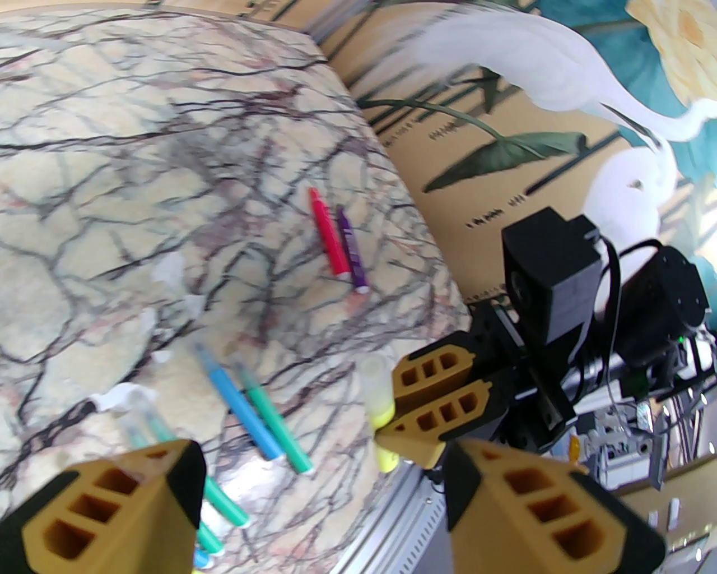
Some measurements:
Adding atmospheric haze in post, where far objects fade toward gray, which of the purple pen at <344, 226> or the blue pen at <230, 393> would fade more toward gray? the purple pen
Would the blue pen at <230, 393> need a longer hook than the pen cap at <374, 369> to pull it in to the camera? yes
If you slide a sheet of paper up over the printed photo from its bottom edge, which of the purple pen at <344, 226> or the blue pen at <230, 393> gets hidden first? the blue pen
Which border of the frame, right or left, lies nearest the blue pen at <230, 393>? left
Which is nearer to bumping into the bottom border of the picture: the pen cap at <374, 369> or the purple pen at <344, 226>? the pen cap
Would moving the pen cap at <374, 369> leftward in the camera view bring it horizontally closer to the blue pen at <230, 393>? yes
